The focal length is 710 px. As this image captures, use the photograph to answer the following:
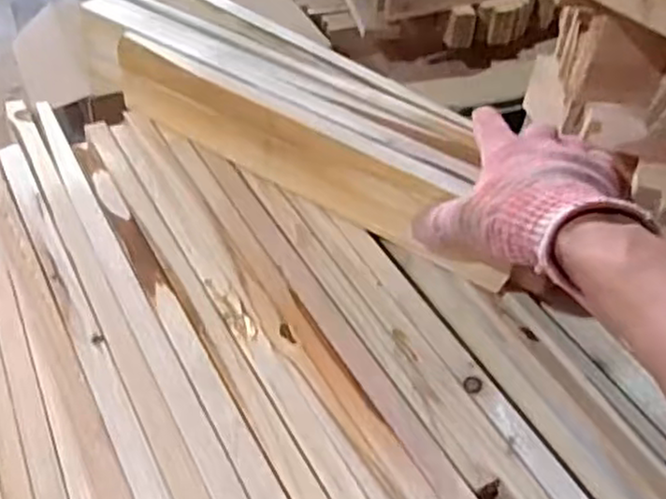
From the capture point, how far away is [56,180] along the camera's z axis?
56.7 cm

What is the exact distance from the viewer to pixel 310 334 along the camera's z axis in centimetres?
48.3

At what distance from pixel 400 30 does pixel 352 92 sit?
2.046 ft

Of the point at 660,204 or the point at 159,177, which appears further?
the point at 159,177

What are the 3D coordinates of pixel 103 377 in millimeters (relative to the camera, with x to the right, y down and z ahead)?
(-145, 81, 446)

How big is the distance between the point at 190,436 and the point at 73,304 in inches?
5.22

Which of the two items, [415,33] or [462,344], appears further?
[415,33]

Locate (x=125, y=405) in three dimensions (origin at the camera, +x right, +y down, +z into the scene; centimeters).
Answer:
(-12.8, 9.6, 43.5)

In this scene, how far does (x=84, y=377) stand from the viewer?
445 mm

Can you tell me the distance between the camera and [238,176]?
590mm

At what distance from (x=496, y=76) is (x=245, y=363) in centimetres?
85.0

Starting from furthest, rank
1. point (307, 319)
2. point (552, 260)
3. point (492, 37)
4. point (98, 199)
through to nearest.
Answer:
point (492, 37)
point (98, 199)
point (307, 319)
point (552, 260)

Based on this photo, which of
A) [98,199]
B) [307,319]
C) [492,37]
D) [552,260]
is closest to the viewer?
[552,260]

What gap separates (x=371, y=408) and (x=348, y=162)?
185mm

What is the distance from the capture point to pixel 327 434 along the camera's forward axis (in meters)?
0.43

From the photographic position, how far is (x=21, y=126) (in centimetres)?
60.4

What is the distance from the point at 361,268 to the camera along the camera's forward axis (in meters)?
0.53

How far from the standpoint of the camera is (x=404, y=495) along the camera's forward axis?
0.41 metres

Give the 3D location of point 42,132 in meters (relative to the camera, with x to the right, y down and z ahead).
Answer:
(-0.250, -0.101, 0.607)

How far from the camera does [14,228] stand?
0.53 metres

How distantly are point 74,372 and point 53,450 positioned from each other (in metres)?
0.07

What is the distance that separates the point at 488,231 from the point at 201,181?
256 mm

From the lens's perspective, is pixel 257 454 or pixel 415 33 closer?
pixel 257 454
